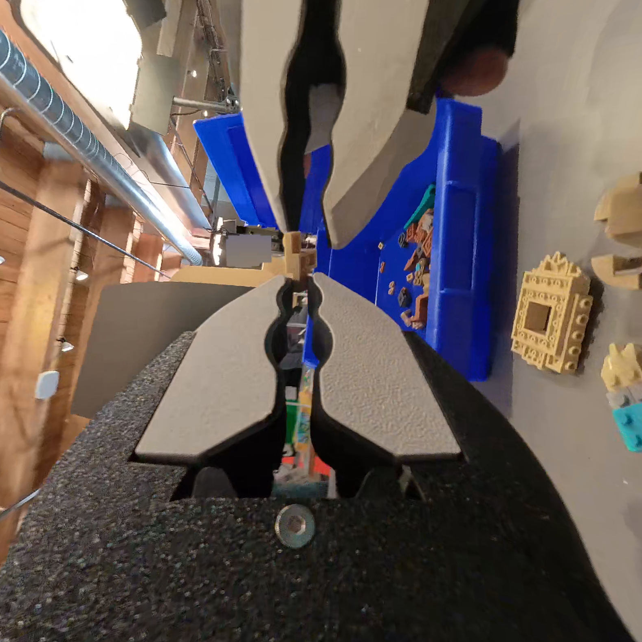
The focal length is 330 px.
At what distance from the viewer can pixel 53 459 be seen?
12.864ft

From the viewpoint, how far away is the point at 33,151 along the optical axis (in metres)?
2.874

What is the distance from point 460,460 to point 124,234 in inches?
204.53

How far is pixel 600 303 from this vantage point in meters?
0.169

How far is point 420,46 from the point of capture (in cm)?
8.7

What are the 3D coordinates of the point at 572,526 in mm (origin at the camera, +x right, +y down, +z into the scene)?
(40, 33, 58)

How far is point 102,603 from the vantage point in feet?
0.139

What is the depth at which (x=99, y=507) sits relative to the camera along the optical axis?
0.055 m

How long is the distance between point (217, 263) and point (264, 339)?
1.903 m

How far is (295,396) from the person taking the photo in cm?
154.4

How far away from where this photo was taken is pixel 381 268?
487 millimetres

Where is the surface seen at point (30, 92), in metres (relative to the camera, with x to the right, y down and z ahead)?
(-1.828, -1.433, 1.847)

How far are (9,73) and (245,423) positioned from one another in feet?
9.262

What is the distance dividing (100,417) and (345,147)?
0.104 m

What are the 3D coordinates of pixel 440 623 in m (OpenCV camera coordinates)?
(0.014, 0.037, 0.044)

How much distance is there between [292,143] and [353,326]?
0.252ft

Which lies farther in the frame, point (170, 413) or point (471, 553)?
point (170, 413)

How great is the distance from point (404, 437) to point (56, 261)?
13.153 feet

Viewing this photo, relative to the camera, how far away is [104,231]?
4.199 metres
